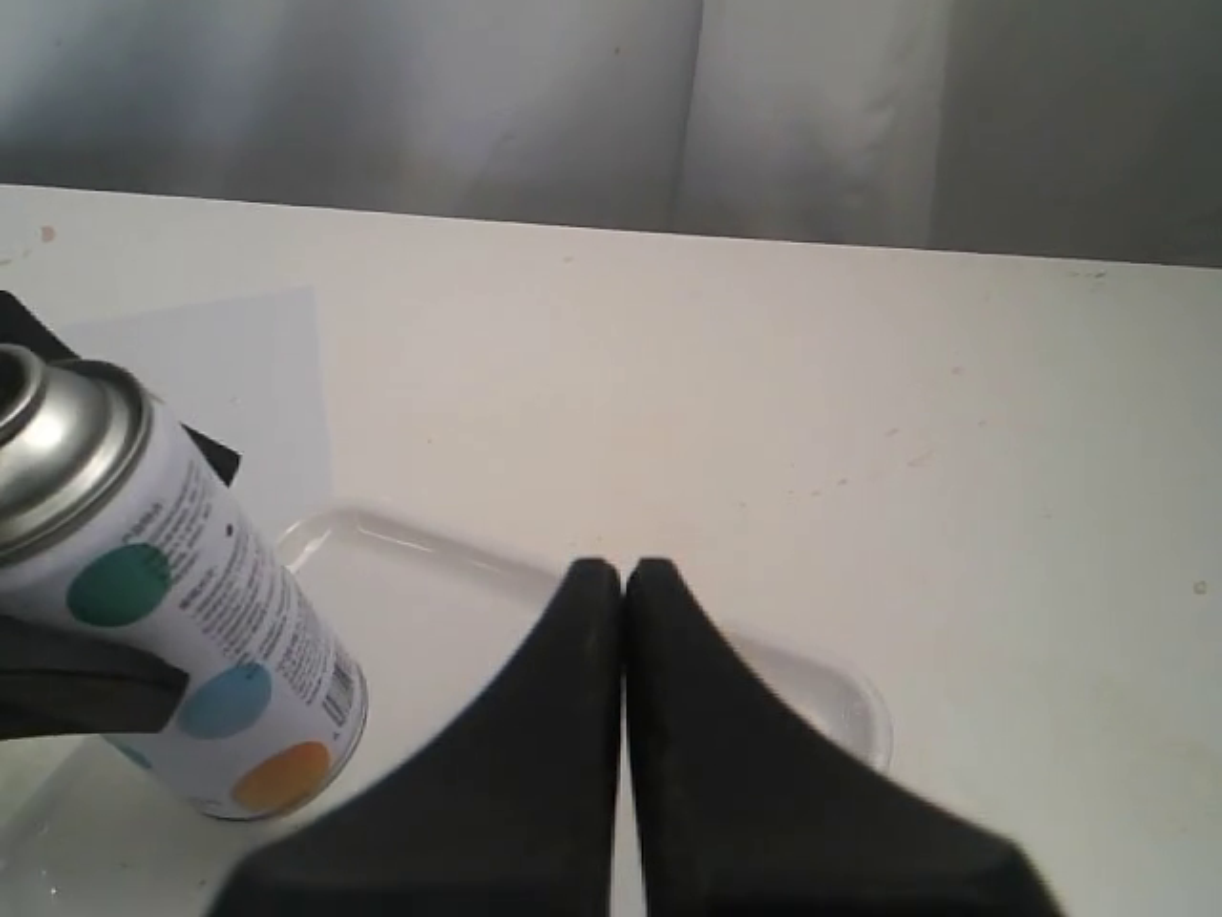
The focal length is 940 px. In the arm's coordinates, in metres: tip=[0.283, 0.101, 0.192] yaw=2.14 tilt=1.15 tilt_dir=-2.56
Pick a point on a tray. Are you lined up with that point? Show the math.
Tray: pixel (430, 610)
Going straight down, the gripper lands: below the picture
Error right in the picture: about -0.071 m
Error up in the picture: about 0.156 m
Picture right, in the arm's axes = (cos(yaw), sin(yaw)) = (cos(2.14), sin(2.14)) = (-0.539, 0.842)
Picture up, in the arm's axes = (-sin(yaw), cos(yaw)) = (-0.842, -0.539)
Move = error right * picture right + error up * picture up = -0.071 * (-0.539, 0.842) + 0.156 * (-0.842, -0.539) = (-0.093, -0.144) m
Goal = tip + move = (0.283, 0.101) + (-0.093, -0.144) = (0.190, -0.043) m
Distance to move = sqrt((-0.093)^2 + (-0.144)^2) = 0.171 m
Lined up (within 0.02 m)? 0.171 >= 0.02, so no
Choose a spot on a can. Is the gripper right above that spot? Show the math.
Can: pixel (128, 545)
Going straight down, the gripper lands: below the picture
Error right in the picture: about -0.098 m
Error up in the picture: about 0.057 m
Picture right, in the arm's axes = (cos(yaw), sin(yaw)) = (cos(2.14), sin(2.14)) = (-0.539, 0.842)
Picture up, in the arm's axes = (-sin(yaw), cos(yaw)) = (-0.842, -0.539)
Move = error right * picture right + error up * picture up = -0.098 * (-0.539, 0.842) + 0.057 * (-0.842, -0.539) = (0.005, -0.113) m
Goal = tip + move = (0.283, 0.101) + (0.005, -0.113) = (0.288, -0.012) m
Distance to move = sqrt(0.005^2 + (-0.113)^2) = 0.113 m
Lined up (within 0.02 m)? 0.113 >= 0.02, so no
